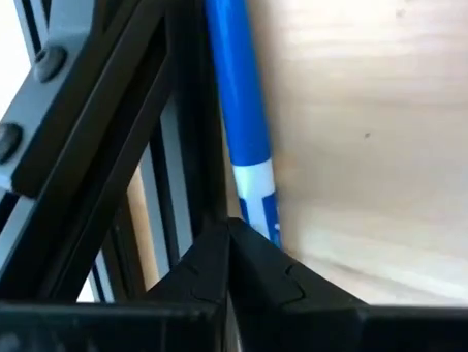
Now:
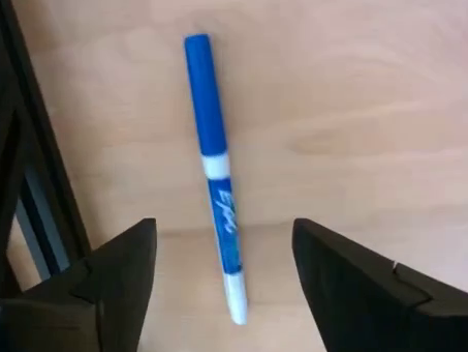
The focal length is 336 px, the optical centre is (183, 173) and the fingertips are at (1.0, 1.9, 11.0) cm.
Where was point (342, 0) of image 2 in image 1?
out of view
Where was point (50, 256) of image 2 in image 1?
[172, 234]
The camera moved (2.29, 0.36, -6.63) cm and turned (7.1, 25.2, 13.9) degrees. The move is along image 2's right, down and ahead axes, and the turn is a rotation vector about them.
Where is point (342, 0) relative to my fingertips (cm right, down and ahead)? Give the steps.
In image 1: out of view, so can't triangulate
Estimated depth ≈ 11.7 cm
Right of the camera = (x − centre x) × depth ÷ focal length = (342 − 183) × 11.7 ÷ 336 = 5.5 cm
Down from the camera = (y − centre y) × depth ÷ focal length = (0 − 173) × 11.7 ÷ 336 = -6.0 cm
Offset = (right, down, depth) − fingertips = (5.5, -6.0, 11.7) − (1.0, 1.9, 11.0) = (4.5, -7.9, 0.7) cm
If I closed now, would that point be between the fingertips? no
